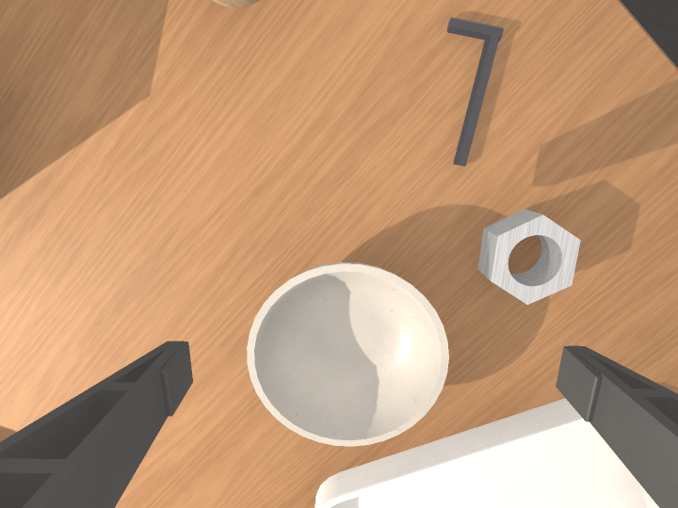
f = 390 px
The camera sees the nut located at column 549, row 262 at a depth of 0.162 m.
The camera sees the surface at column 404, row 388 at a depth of 0.172 m.
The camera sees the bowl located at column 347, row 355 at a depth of 0.181 m.
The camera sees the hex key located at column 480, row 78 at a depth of 0.149 m.
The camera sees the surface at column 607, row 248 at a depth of 0.169 m.
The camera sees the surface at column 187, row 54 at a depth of 0.155 m.
